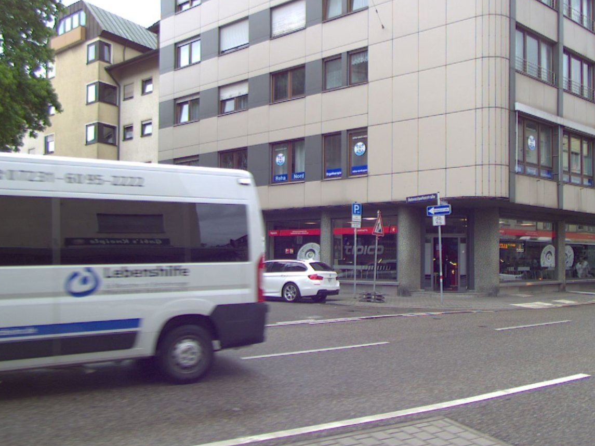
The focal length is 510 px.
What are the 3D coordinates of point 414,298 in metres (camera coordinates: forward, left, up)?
(17.04, -3.92, -2.43)

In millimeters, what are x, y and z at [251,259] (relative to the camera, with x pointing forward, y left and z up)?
(6155, 554, -427)

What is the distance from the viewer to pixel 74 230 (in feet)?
17.0

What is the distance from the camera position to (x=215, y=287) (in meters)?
5.95

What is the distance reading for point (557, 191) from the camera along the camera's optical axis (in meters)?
21.1

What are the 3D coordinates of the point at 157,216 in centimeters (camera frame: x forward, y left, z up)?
(572, 156, 6)

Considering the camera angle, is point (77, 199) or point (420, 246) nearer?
point (77, 199)

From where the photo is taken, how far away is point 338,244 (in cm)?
2329

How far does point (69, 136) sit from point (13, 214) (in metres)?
35.5

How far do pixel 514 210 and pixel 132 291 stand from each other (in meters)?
19.1

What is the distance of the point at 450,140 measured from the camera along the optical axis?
63.2 feet

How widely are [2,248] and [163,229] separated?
5.19ft

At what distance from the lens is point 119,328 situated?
213 inches

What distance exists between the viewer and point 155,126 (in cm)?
3408

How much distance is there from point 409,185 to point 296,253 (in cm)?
1444

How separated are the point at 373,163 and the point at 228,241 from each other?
15.8 m

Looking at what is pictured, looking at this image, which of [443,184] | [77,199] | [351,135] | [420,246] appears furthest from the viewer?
[351,135]

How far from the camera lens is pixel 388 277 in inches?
801

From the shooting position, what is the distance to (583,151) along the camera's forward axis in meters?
23.7

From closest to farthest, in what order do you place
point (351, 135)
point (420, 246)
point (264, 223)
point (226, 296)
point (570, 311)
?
point (226, 296), point (264, 223), point (570, 311), point (420, 246), point (351, 135)

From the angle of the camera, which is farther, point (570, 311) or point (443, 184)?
point (443, 184)

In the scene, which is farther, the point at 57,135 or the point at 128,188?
the point at 57,135

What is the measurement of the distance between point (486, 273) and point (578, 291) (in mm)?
4297
